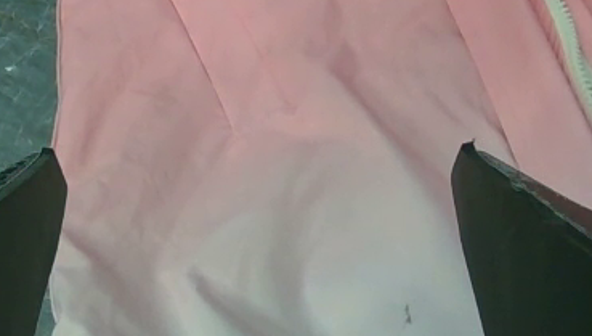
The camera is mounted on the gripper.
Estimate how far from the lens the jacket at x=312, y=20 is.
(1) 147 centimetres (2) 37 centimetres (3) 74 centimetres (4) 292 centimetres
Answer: (2)
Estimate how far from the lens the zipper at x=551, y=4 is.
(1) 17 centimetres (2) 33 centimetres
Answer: (2)
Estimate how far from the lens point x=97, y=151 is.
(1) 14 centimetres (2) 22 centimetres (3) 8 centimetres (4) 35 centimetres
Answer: (4)
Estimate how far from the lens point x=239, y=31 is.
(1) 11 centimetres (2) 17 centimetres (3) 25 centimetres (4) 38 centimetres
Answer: (4)
